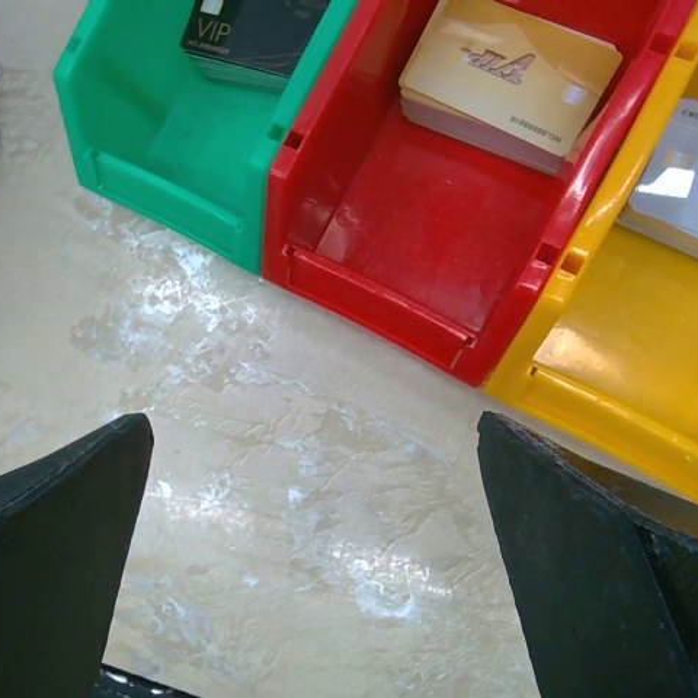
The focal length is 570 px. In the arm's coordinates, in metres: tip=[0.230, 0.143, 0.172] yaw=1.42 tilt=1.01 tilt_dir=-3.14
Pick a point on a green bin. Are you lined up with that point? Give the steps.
Green bin: at (175, 144)
Going straight down, the gripper lands at: (384, 426)
Error right in the picture ≈ -0.120 m
Error up in the picture ≈ 0.165 m
Picture right, in the arm's axes = (cos(yaw), sin(yaw)) = (cos(1.42), sin(1.42)) = (0.150, 0.989)
Picture up, in the arm's axes = (-sin(yaw), cos(yaw)) = (-0.989, 0.150)
Move = error right × picture right + error up × picture up = -0.120 × (0.150, 0.989) + 0.165 × (-0.989, 0.150) = (-0.181, -0.094) m
Goal = tip + move = (0.230, 0.143) + (-0.181, -0.094) = (0.049, 0.049) m
Length of the move = √((-0.181)² + (-0.094)²) = 0.204 m
Lined up (within 0.02 m)? 0.204 ≥ 0.02, so no
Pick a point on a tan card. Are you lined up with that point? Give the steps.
Tan card: at (530, 76)
Going straight down, the gripper lands at: (384, 426)
Error right in the picture ≈ 0.075 m
Error up in the picture ≈ 0.162 m
Picture right, in the arm's axes = (cos(yaw), sin(yaw)) = (cos(1.42), sin(1.42)) = (0.150, 0.989)
Picture up, in the arm's axes = (-sin(yaw), cos(yaw)) = (-0.989, 0.150)
Move = error right × picture right + error up × picture up = 0.075 × (0.150, 0.989) + 0.162 × (-0.989, 0.150) = (-0.149, 0.098) m
Goal = tip + move = (0.230, 0.143) + (-0.149, 0.098) = (0.081, 0.241) m
Length of the move = √((-0.149)² + 0.098²) = 0.178 m
Lined up (within 0.02 m)? 0.178 ≥ 0.02, so no
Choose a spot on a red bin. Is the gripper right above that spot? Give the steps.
Red bin: at (429, 239)
Going straight down, the gripper lands at: (384, 426)
Error right in the picture ≈ 0.026 m
Error up in the picture ≈ 0.097 m
Picture right, in the arm's axes = (cos(yaw), sin(yaw)) = (cos(1.42), sin(1.42)) = (0.150, 0.989)
Picture up, in the arm's axes = (-sin(yaw), cos(yaw)) = (-0.989, 0.150)
Move = error right × picture right + error up × picture up = 0.026 × (0.150, 0.989) + 0.097 × (-0.989, 0.150) = (-0.092, 0.040) m
Goal = tip + move = (0.230, 0.143) + (-0.092, 0.040) = (0.138, 0.183) m
Length of the move = √((-0.092)² + 0.040²) = 0.100 m
Lined up (within 0.02 m)? 0.100 ≥ 0.02, so no
